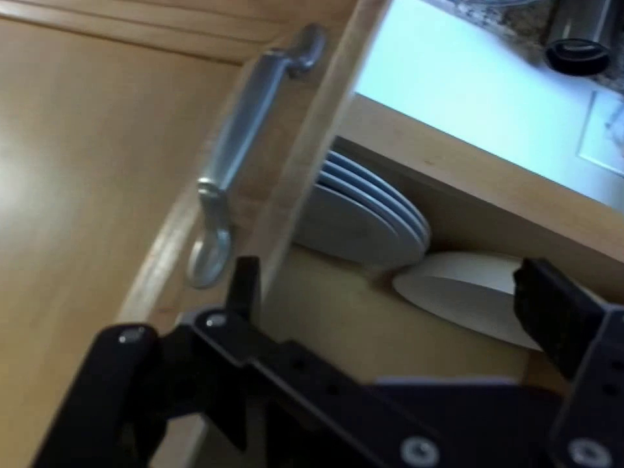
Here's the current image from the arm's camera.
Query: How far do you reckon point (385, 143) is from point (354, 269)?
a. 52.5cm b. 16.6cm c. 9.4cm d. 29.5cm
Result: d
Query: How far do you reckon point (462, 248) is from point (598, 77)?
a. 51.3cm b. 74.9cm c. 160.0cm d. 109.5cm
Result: a
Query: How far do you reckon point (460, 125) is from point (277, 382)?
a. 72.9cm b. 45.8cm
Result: a
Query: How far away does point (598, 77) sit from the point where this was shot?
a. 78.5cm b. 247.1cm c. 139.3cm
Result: a
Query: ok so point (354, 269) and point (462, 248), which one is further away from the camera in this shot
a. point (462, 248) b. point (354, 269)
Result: b
